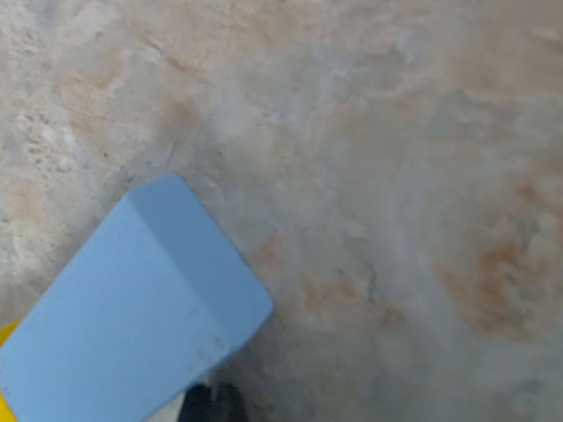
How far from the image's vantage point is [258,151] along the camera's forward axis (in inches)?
3.39

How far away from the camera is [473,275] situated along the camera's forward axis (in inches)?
3.10

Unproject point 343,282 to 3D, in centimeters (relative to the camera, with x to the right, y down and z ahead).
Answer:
(0.9, 1.0, 8.7)

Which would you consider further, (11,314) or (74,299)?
(11,314)

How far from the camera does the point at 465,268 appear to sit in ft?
0.259

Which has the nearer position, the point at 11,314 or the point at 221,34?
the point at 221,34

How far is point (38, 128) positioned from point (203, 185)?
0.141 feet

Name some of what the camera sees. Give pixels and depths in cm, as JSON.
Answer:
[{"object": "light blue block", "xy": [123, 324], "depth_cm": 8.8}]

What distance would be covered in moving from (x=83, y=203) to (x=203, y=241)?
0.117 feet

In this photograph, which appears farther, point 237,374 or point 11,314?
point 11,314

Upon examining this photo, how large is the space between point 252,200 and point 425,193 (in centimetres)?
2.9

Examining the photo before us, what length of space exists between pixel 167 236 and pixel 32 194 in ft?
0.162

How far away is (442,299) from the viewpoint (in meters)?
0.082

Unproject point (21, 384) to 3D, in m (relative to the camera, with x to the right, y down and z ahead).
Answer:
(-0.054, 0.033, 0.105)

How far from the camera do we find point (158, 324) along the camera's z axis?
0.085 meters

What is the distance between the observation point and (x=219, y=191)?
3.60 inches

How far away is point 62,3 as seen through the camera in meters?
0.093

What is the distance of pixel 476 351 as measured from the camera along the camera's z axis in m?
0.082
